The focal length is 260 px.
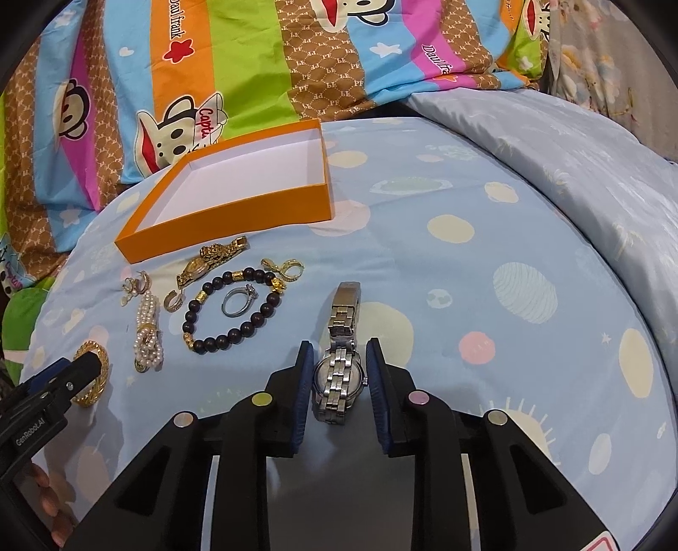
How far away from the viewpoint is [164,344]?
14.1 cm

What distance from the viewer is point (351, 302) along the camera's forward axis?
0.129 meters

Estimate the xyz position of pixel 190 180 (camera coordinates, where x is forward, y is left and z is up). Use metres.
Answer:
(0.297, 0.207, 0.144)

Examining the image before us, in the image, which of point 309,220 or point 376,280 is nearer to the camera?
point 376,280

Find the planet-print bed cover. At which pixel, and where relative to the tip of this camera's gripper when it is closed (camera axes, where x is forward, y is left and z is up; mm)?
(487, 296), offset (6, -84, 30)

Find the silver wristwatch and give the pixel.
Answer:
(341, 360)

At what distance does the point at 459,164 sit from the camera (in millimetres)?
241

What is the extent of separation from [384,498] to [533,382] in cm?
9.0

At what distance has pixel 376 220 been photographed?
7.49 inches

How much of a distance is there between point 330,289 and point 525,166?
0.244 metres

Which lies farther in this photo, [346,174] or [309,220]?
[346,174]

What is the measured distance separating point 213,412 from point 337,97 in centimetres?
49.7

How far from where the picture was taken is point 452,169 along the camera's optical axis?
23.3 centimetres

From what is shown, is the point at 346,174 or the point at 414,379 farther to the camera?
the point at 346,174

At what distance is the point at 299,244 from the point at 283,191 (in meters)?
0.039

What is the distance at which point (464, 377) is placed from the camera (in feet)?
0.360

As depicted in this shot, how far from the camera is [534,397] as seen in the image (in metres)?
0.095

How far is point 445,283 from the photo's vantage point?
5.72 inches

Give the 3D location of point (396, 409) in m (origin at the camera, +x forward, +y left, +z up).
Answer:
(0.074, -0.017, -0.039)

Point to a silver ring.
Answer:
[240,299]
